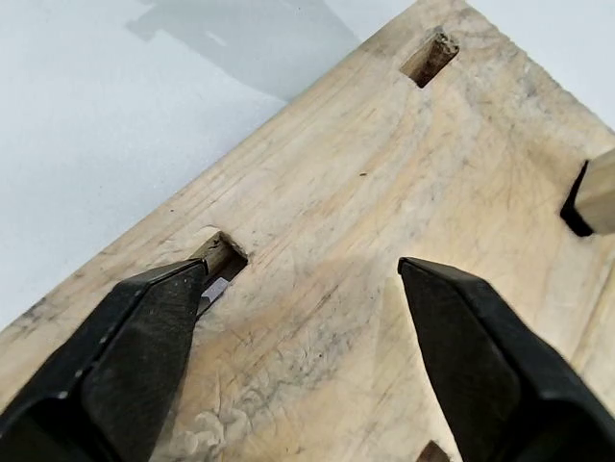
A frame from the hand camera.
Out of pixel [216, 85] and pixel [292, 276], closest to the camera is pixel [292, 276].
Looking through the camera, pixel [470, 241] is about 4.6 in away.
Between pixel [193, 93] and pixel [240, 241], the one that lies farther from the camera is pixel [193, 93].
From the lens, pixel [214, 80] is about 5.9 in away.
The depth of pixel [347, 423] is 3.6 in.
